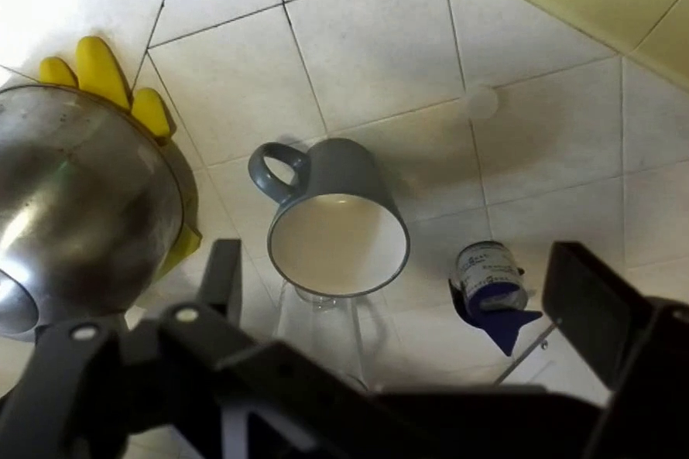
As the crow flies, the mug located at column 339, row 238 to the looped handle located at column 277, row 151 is 78 mm.
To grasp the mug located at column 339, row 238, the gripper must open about 86 mm.
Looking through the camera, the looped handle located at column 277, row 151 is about 415 mm away.
